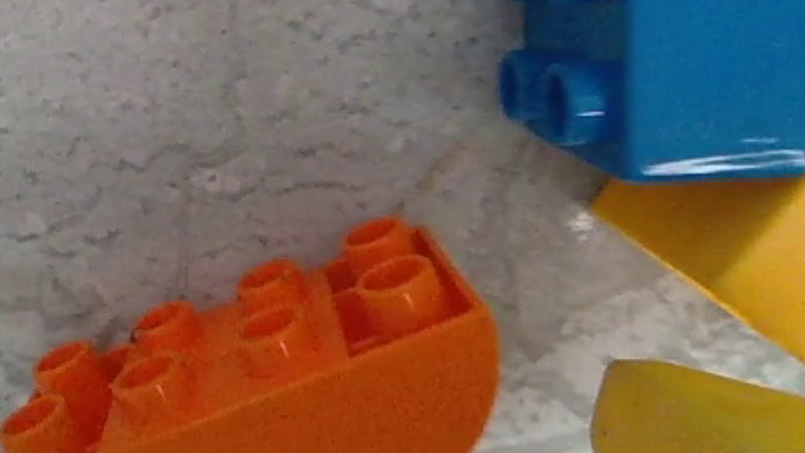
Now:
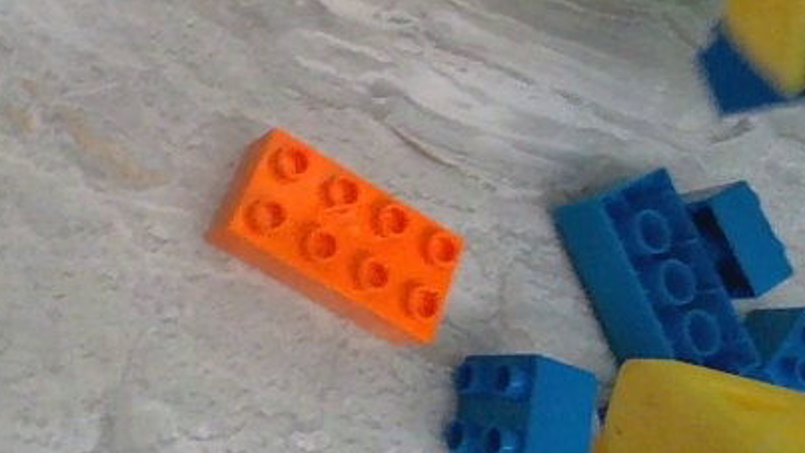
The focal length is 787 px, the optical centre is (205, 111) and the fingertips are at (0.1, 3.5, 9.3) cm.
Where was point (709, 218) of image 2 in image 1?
out of view
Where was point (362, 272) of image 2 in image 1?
out of view
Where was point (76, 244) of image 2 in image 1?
out of view
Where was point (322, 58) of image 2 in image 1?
out of view
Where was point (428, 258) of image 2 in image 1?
out of view
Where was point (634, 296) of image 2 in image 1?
out of view
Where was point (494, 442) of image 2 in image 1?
[557, 105]
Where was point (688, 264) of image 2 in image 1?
out of view
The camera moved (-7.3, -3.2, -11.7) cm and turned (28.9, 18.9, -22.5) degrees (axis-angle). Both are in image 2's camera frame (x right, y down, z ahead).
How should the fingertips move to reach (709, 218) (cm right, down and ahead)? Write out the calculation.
In image 1: out of view, so can't triangulate
Depth ≈ 23.6 cm
Right of the camera ≈ 15.3 cm
Down from the camera ≈ 3.3 cm
From the fingertips = (right, down, depth) − fingertips = (15.3, 3.3, 23.6) − (0.1, 3.5, 9.3) = (15.2, -0.2, 14.3) cm
Between the fingers? no
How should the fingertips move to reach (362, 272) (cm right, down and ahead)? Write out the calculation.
In image 1: out of view, so can't triangulate
Depth ≈ 20.1 cm
Right of the camera = (x − centre x) × depth ÷ focal length = (362 − 205) × 20.1 ÷ 787 = 4.0 cm
Down from the camera = (y − centre y) × depth ÷ focal length = (272 − 111) × 20.1 ÷ 787 = 4.1 cm
From the fingertips = (right, down, depth) − fingertips = (4.0, 4.1, 20.1) − (0.1, 3.5, 9.3) = (3.9, 0.6, 10.8) cm
Between the fingers? no
